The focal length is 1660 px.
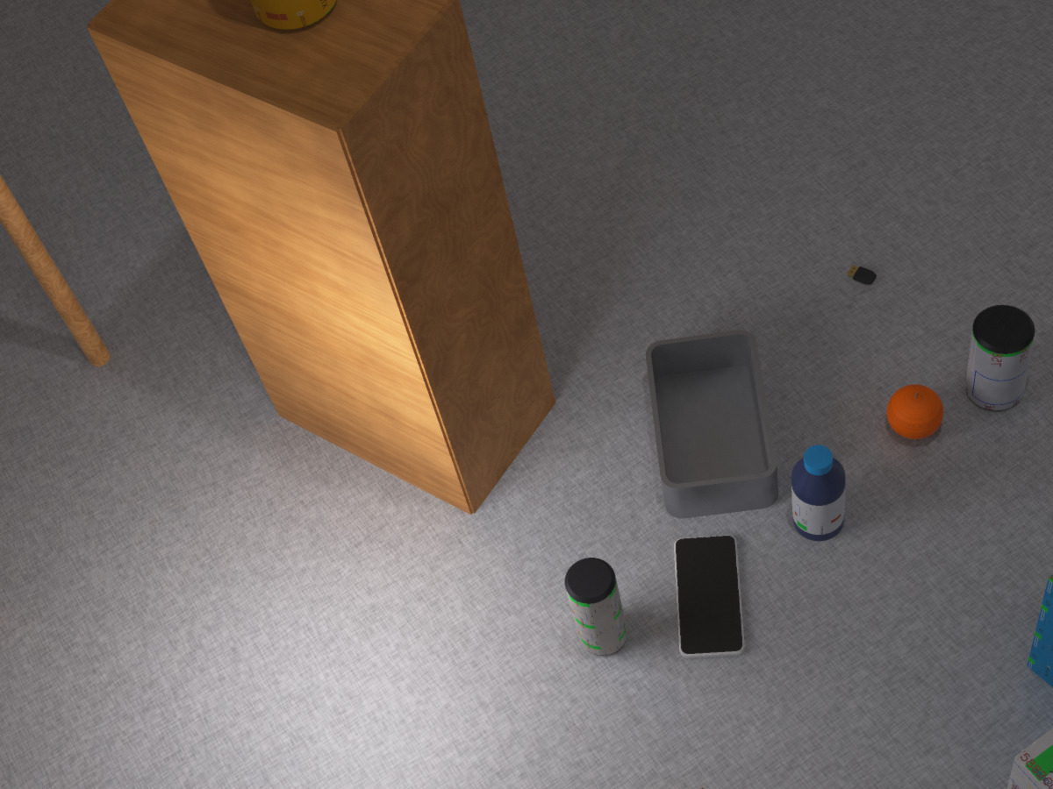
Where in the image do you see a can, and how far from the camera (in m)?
(596, 606), 1.701 m

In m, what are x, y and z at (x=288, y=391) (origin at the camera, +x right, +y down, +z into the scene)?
(-0.281, -0.004, 1.958)

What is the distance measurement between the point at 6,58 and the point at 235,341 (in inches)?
27.58

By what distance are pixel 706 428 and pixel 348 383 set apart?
1.396 ft

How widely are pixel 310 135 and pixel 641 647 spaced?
0.70 m

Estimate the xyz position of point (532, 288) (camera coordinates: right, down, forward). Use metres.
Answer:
(0.007, -0.134, 2.098)

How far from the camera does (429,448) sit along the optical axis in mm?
1837

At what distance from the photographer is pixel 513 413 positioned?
1.91 m

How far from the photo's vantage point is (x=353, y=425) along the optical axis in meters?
1.92

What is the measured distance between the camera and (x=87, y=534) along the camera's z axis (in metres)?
1.99

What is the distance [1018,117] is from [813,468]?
0.68 m

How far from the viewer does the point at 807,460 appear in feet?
5.74

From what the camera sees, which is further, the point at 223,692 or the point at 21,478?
the point at 21,478

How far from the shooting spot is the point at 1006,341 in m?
1.81

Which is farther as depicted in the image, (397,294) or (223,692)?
(223,692)

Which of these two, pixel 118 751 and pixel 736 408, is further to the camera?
pixel 736 408

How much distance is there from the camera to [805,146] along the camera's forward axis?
7.094 feet

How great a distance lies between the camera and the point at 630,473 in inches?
75.82
